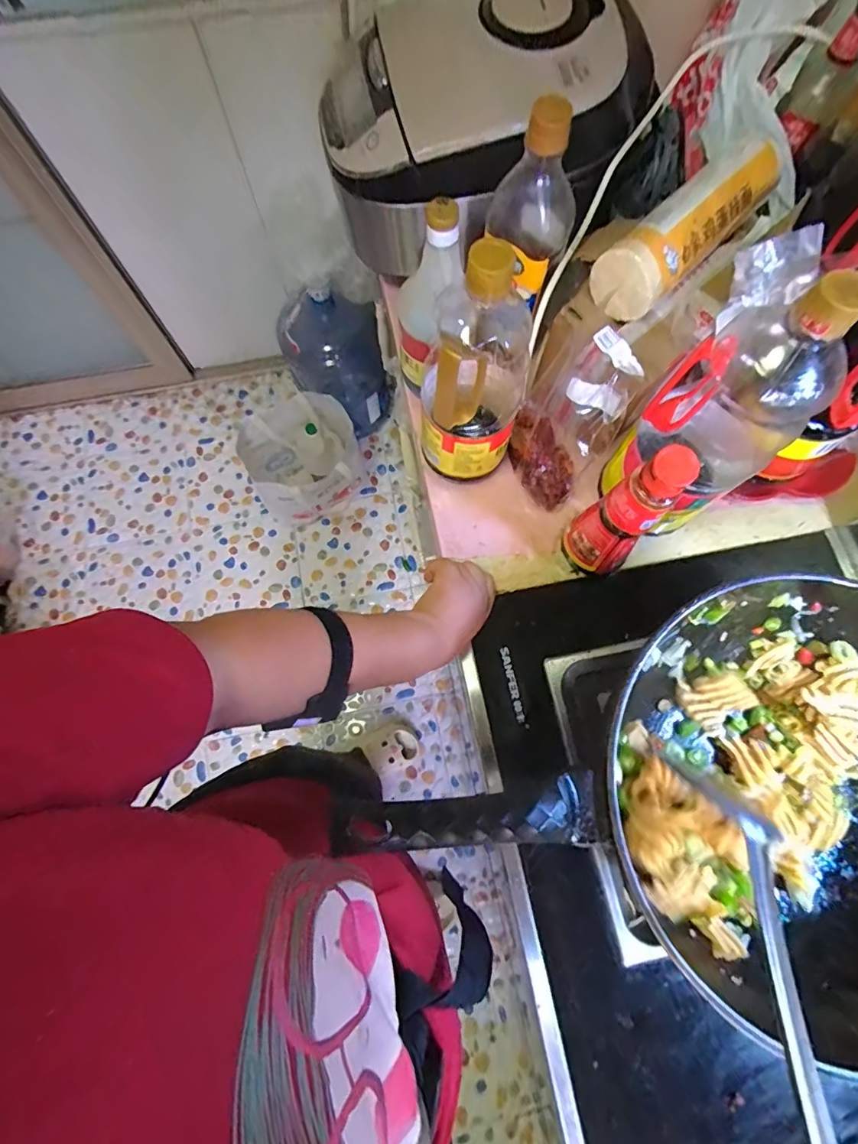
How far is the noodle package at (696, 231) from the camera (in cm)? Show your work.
Edge pixels: (597, 307), (775, 148)
Physical size ≈ 22.7 cm
Size in pixels = √((775 - 597)² + (307 - 148)²) = 239 px
Focal length ≈ 480 px
Distance from the camera = focal length × physical size / size in pixels = 480 × 22.7 / 239 = 45.6 cm
